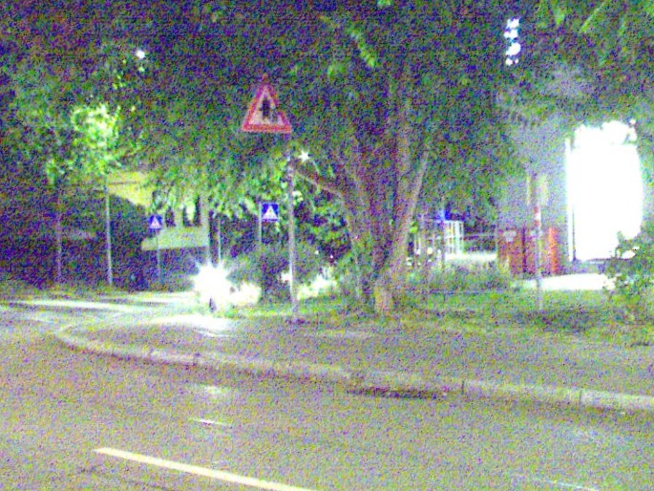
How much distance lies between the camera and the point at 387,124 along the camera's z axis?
43.8ft

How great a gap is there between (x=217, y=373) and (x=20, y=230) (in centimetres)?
3099

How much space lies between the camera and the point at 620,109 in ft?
39.4

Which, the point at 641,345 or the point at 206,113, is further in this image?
the point at 206,113

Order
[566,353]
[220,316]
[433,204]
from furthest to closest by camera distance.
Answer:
[433,204], [220,316], [566,353]

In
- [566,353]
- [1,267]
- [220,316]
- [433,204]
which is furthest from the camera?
[1,267]

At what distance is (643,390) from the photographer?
7.56m

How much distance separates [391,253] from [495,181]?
9.49 ft

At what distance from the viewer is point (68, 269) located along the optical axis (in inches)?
1502

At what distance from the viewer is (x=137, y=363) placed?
10.7 meters

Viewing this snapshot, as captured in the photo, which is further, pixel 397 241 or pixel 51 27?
pixel 397 241

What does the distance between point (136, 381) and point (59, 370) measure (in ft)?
4.57

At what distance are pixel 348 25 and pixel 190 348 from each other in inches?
159

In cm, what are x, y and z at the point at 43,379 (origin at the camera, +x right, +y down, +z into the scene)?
(-288, 133, 963)

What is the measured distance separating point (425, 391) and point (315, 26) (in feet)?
12.2

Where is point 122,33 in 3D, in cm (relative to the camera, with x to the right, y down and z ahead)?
(-282, -283, 1307)

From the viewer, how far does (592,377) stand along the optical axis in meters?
8.25

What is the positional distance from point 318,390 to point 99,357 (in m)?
3.79

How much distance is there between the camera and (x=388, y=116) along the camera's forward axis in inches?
527

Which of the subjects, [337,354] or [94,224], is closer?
[337,354]

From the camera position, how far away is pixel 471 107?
11191 millimetres

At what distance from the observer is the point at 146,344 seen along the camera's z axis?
37.6ft

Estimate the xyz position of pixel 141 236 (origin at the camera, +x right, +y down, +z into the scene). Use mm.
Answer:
(-7724, -378, 39589)
